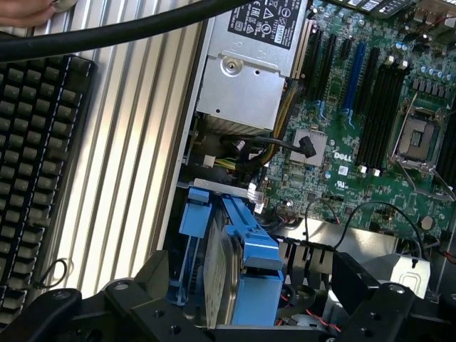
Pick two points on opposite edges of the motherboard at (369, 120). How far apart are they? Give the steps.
Actual size ≈ 25.9 cm
Edge pixels: (357, 205), (384, 20)
Size in pixels = √((384 - 357)² + (205 - 20)²) = 187 px
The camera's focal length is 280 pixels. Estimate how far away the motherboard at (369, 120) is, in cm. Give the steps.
Distance = focal length × actual size / size in pixels = 280 × 25.9 / 187 = 38.8 cm
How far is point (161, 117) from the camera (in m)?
0.375
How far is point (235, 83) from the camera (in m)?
0.216
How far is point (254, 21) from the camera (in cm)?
21.3
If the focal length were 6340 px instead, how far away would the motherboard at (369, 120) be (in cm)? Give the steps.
Distance = focal length × actual size / size in pixels = 6340 × 25.9 / 187 = 878.1 cm
